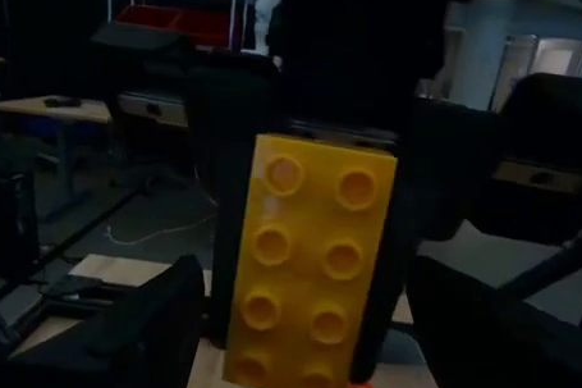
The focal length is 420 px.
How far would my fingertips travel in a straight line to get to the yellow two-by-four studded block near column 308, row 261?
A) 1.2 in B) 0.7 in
B)
